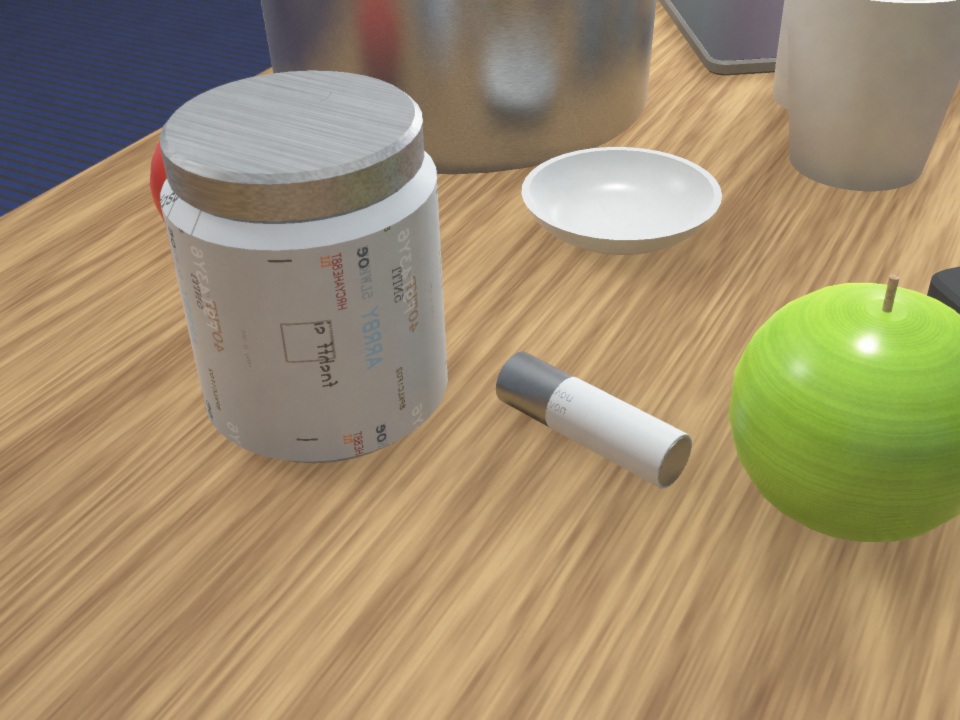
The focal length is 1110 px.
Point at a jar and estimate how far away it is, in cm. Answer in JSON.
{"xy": [308, 261], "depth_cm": 30.0}
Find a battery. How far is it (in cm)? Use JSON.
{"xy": [594, 419], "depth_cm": 34.0}
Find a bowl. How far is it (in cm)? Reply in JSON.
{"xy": [621, 199], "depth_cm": 47.8}
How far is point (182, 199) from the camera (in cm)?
30.7
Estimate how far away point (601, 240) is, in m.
0.424
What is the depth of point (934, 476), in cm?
27.8
